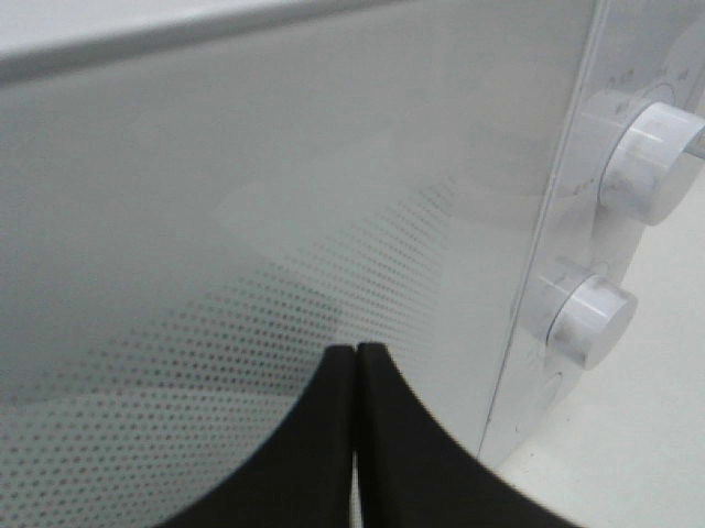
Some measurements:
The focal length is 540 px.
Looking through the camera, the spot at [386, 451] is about 3 inches away.
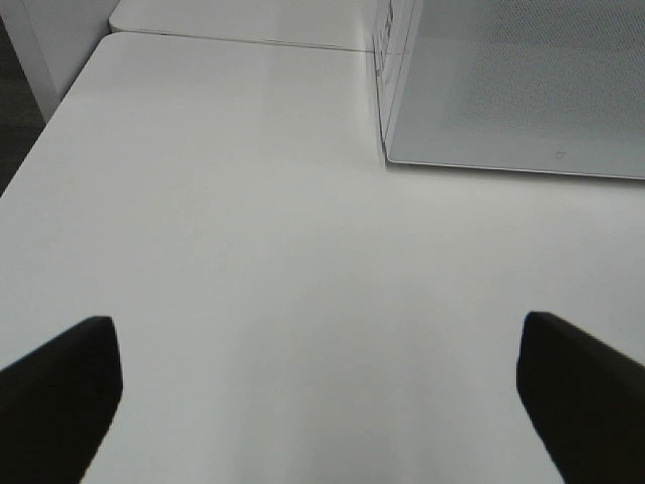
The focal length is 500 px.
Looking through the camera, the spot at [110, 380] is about 5 inches away.
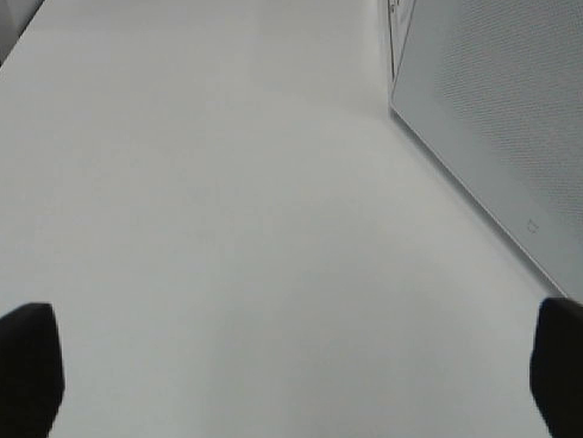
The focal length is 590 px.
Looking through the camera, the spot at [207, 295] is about 15 inches away.
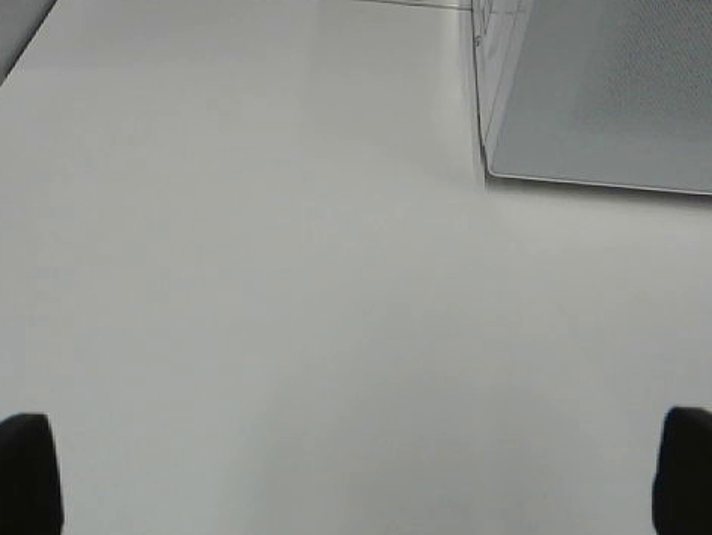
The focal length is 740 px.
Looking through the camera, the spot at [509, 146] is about 18 inches away.
